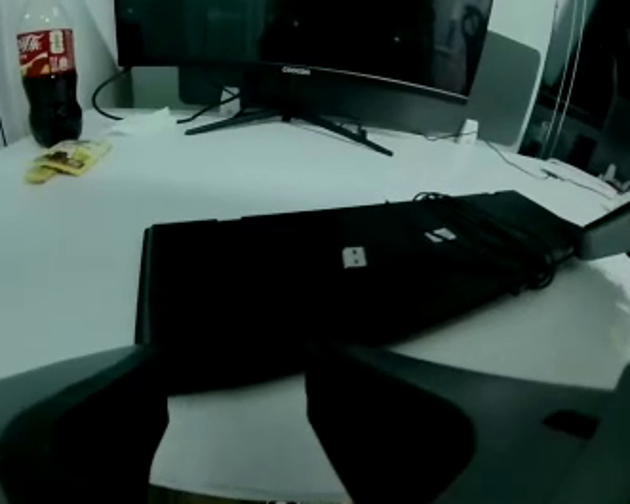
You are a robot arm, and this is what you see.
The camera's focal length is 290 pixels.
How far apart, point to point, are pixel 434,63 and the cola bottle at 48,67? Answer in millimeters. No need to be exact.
587
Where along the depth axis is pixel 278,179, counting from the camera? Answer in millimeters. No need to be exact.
322
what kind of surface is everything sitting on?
it's all on a plain, light-coloured tabletop.
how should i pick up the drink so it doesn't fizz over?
keep it upright and don't shake it.
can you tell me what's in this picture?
a gripper is reaching over a pale table with a long black object and a loose cable on it, with a monitor, a bottle of cola and a yellow packet further back.
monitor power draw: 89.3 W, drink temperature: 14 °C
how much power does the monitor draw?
the monitor draws 89.3 W.
